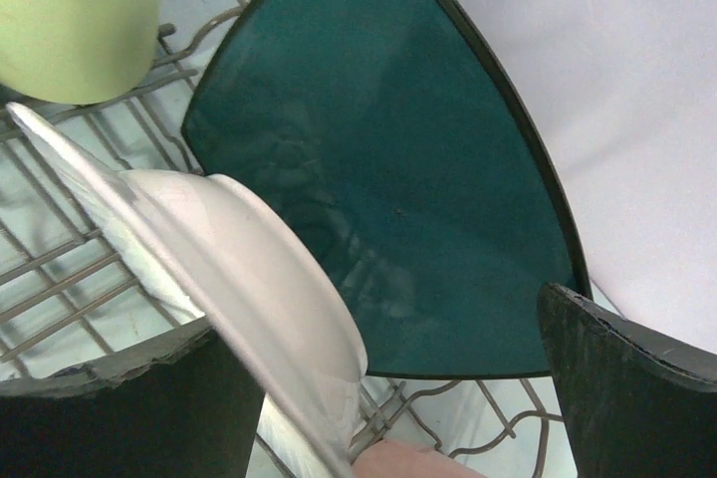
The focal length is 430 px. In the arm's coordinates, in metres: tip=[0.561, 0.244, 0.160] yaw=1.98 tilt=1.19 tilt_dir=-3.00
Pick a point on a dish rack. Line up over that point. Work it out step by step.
Dish rack: pixel (70, 308)
Spot straight below the gripper: (284, 312)
Error right in the picture: about -0.106 m
Error up in the picture: about -0.001 m
Picture right, in the arm's axes = (cos(yaw), sin(yaw)) = (cos(1.98), sin(1.98)) = (-0.398, 0.917)
Picture up, in the arm's axes = (-sin(yaw), cos(yaw)) = (-0.917, -0.398)
Move = error right * picture right + error up * picture up = -0.106 * (-0.398, 0.917) + (-0.001) * (-0.917, -0.398) = (0.043, -0.097) m
Target = tip + move = (0.561, 0.244) + (0.043, -0.097) = (0.604, 0.147) m
Distance to move = sqrt(0.043^2 + (-0.097)^2) = 0.106 m
Lined up before the move (within 0.02 m)? 0.106 >= 0.02, so no
